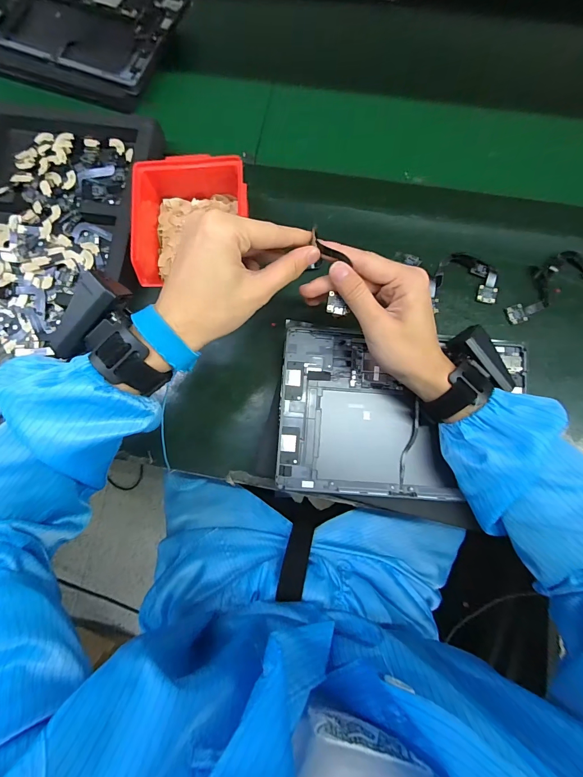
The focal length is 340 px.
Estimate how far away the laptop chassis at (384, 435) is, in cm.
35.2
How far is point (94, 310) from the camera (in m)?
0.254
